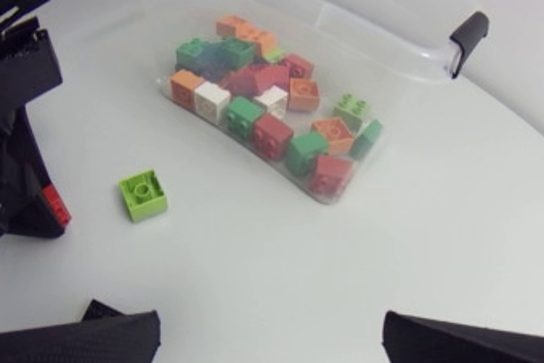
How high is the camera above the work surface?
About 256 mm.

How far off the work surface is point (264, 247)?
About 0 mm.

